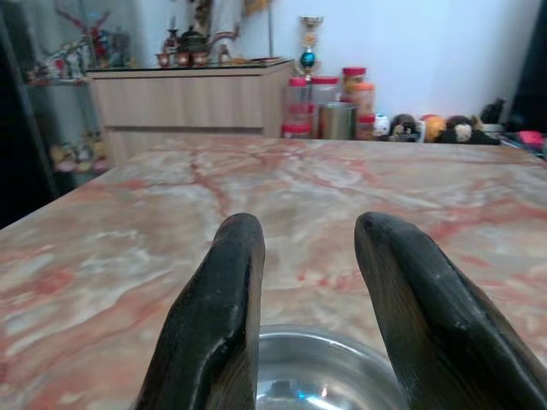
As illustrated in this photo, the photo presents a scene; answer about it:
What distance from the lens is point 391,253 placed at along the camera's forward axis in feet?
0.248

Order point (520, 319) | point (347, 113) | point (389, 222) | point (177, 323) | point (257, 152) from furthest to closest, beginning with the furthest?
point (347, 113)
point (257, 152)
point (520, 319)
point (389, 222)
point (177, 323)

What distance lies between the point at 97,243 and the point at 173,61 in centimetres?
82.2

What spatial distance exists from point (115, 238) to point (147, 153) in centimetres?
42.0

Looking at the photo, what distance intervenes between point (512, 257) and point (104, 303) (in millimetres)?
425

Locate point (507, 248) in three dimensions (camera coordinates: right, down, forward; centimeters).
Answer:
(26.8, 5.4, 39.2)

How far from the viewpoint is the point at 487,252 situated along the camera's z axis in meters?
0.385

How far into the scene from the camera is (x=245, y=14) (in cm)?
140.8

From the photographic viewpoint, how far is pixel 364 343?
262mm

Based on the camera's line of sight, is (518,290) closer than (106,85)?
Yes

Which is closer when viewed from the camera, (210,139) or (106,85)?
(210,139)

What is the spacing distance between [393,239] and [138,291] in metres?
0.314

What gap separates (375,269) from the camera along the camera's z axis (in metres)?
0.087

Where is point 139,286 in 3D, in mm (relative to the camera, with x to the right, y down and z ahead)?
(-134, 85, 344)

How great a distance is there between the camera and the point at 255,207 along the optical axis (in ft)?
1.663

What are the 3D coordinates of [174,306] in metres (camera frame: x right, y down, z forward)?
(-0.019, 0.020, 0.065)

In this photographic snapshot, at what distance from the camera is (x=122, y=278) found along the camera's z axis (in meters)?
0.356

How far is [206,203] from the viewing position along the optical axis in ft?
1.719

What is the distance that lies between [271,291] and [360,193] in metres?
0.277

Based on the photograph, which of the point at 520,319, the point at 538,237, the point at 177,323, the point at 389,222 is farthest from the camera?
the point at 538,237

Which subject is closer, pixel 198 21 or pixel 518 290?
pixel 518 290

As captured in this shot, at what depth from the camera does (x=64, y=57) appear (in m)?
1.486

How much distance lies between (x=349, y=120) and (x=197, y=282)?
4.151 feet
